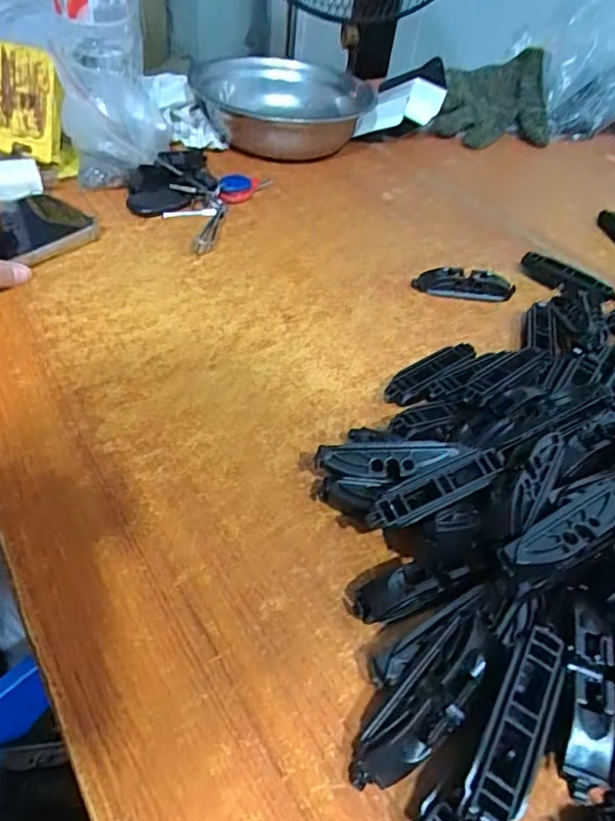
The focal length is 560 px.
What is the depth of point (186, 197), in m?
0.50
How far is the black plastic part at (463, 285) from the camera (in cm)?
45.2
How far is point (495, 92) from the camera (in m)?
0.68
